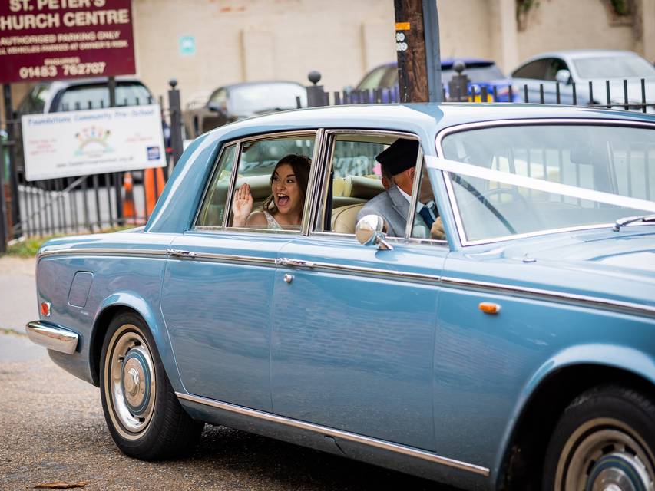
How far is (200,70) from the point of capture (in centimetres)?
3023

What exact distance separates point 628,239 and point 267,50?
27.3 meters

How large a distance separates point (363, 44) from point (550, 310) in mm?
28290

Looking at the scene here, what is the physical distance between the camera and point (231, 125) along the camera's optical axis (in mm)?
5420

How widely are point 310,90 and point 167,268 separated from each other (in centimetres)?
583

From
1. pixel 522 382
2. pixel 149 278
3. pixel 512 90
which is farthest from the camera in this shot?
pixel 512 90

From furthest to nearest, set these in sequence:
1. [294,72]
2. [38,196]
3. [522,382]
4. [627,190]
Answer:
[294,72] → [38,196] → [627,190] → [522,382]

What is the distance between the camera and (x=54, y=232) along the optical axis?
14294 millimetres

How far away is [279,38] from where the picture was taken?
30.7m

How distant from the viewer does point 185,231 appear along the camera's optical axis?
536 cm

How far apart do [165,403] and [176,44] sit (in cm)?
2566

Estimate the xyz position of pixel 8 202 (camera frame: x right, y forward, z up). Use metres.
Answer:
(-4.02, 13.83, 0.54)

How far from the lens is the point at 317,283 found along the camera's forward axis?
4453 millimetres

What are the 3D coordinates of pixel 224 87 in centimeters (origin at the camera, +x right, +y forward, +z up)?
(-202, 2161, 311)

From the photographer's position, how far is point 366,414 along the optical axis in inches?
167

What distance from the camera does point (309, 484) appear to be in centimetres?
505

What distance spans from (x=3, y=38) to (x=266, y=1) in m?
17.5

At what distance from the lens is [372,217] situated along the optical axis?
420cm

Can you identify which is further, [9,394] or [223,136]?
[9,394]

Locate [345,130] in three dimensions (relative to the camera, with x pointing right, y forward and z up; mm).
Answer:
(78, 4685, 491)

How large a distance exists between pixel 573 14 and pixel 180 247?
2821cm

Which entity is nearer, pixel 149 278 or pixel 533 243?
pixel 533 243

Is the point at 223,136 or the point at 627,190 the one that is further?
the point at 223,136
